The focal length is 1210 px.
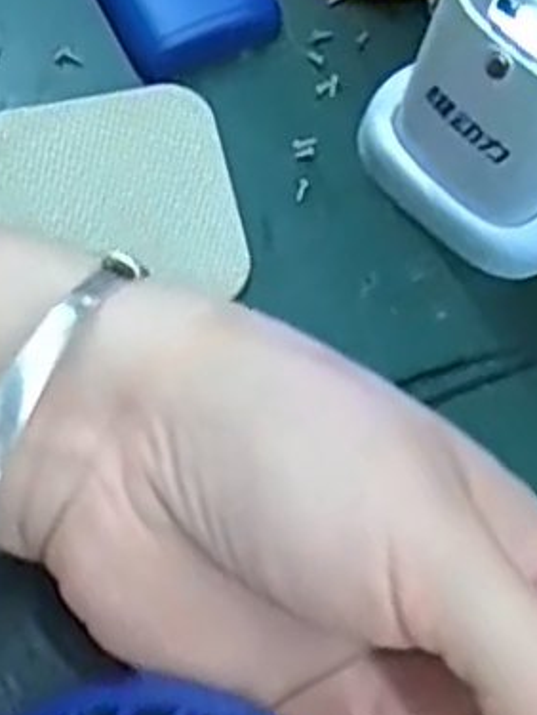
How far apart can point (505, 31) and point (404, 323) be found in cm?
8.6

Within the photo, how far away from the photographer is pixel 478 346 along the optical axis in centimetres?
31.1

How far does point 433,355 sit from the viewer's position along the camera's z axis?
31.0cm

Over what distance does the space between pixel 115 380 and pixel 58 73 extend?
5.66 inches

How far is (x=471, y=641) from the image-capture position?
0.20 m

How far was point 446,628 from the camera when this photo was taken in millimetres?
202

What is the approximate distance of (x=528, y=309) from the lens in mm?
315

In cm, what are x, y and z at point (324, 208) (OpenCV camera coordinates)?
(1.5, -3.9, 32.0)

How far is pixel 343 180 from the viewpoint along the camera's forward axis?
1.059 feet

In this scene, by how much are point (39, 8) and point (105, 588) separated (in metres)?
0.18

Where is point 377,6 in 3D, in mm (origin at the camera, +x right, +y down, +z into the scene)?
(31, -100, 339)

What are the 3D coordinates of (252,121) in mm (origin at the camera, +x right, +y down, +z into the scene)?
(-4, -64, 327)

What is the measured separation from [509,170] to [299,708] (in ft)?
0.42

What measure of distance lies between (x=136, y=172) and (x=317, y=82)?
0.06 metres

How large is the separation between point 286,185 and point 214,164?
0.02 m

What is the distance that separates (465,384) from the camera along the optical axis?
0.31 m

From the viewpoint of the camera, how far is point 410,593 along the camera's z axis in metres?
0.20

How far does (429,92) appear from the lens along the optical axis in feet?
0.93
